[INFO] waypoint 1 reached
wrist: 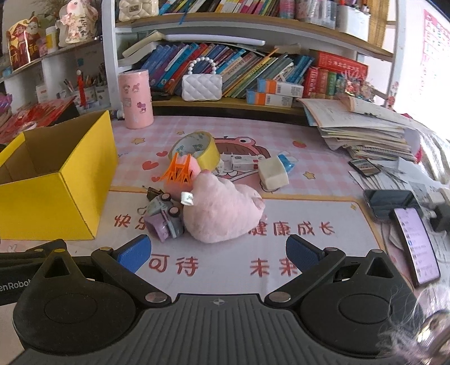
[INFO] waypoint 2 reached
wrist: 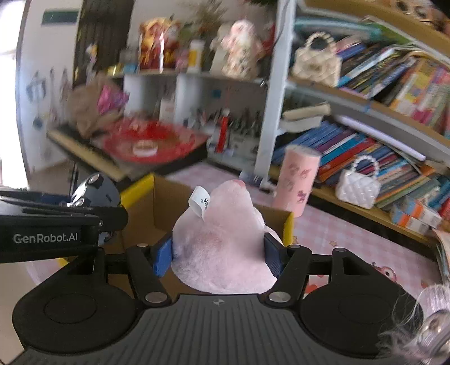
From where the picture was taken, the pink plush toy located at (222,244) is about 115 millimetres away.
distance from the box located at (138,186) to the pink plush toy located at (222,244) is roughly 238 millimetres
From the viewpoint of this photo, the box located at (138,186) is 314 millimetres away.
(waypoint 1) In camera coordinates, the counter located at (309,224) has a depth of 295 millimetres.
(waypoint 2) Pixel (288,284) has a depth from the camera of 62 millimetres.
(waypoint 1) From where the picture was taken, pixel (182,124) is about 569 millimetres away.
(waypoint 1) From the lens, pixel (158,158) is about 427 millimetres away.
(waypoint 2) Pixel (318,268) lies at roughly 79 millimetres from the camera.
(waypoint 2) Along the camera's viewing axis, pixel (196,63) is 681 millimetres out.
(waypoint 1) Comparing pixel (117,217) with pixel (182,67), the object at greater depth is pixel (182,67).
